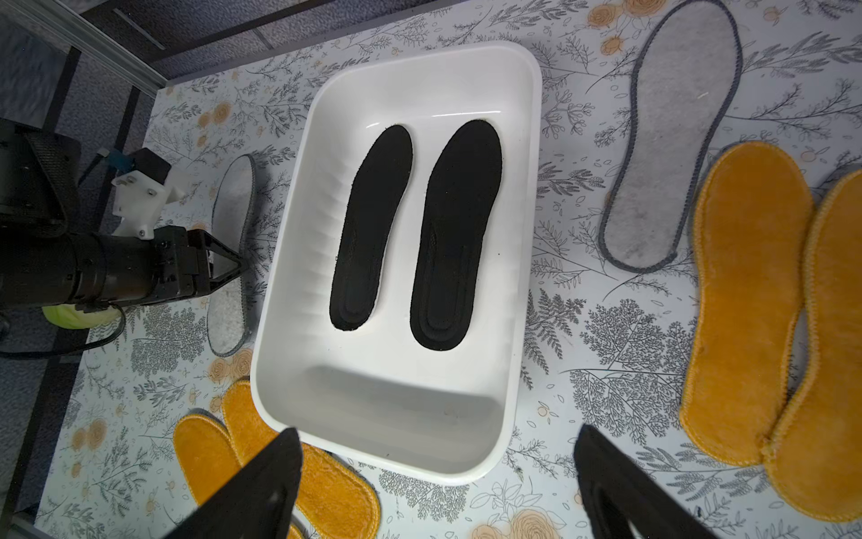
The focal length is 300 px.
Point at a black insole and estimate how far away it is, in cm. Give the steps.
Location: (468, 169)
Edge pixels: (428, 348), (478, 120)
Size in pixels = sqrt((478 - 428)**2 + (348 - 120)**2) = 233 px
Physical size ~ 23.6 cm
Depth = focal length * physical size / size in pixels = 300 * 23.6 / 233 = 30.4 cm
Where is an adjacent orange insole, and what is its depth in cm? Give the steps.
Location: (755, 205)
Edge pixels: (723, 461), (762, 142)
Size in pixels = sqrt((762 - 723)**2 + (461 - 142)**2) = 321 px
Physical size ~ 23.9 cm
Depth = focal length * physical size / size in pixels = 300 * 23.9 / 321 = 22.3 cm
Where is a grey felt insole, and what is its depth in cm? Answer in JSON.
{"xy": [689, 62], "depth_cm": 28.4}
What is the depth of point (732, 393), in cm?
22.3
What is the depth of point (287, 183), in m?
0.427
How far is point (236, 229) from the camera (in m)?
0.412
